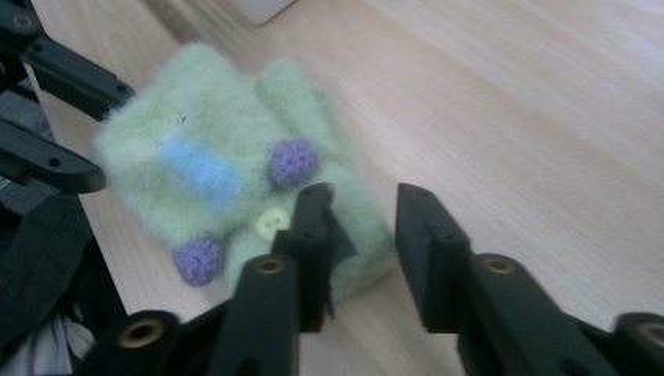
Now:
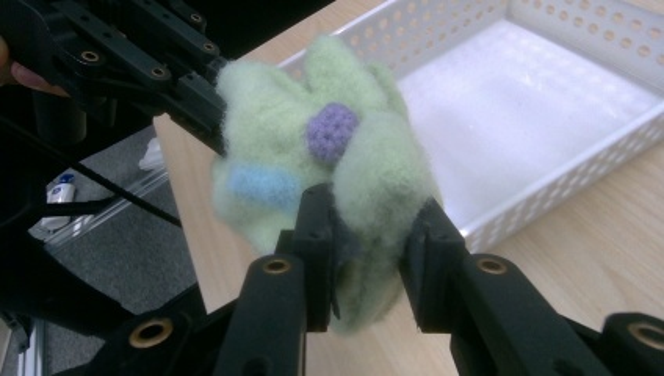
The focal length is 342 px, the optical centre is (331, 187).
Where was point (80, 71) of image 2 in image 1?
moved
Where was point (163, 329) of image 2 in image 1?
on the gripper
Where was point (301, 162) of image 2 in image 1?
moved
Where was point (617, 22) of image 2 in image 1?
out of view
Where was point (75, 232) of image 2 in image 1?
out of view
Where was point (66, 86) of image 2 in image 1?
moved
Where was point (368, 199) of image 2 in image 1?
moved
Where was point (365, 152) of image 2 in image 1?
moved
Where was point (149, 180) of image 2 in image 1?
hidden
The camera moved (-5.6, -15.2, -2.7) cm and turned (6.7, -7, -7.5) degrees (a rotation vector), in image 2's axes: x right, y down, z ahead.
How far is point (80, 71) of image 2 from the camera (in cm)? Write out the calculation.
In image 1: it moved, so can't triangulate
Estimated depth ≈ 12.5 cm
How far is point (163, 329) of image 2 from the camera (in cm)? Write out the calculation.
In image 1: it moves with the camera, so can't triangulate
Estimated depth ≈ 5.4 cm
